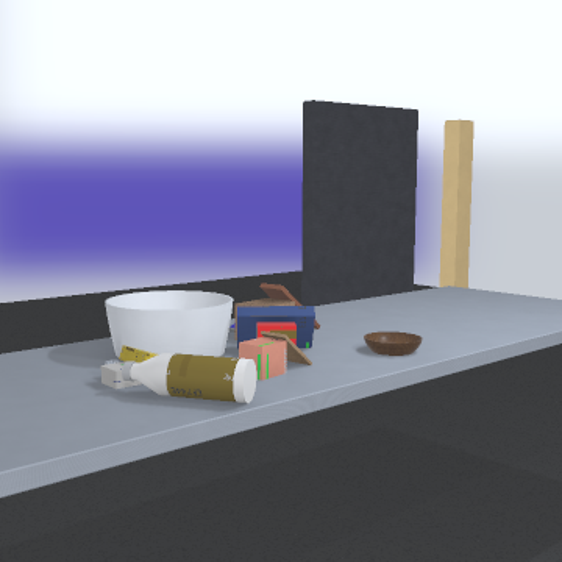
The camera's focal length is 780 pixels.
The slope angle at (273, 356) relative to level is 90 deg.
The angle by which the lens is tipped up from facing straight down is 82 deg.
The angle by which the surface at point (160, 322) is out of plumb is 8 deg.
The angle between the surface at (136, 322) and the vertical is 8 deg.
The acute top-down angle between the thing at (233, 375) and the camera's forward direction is 74 deg.
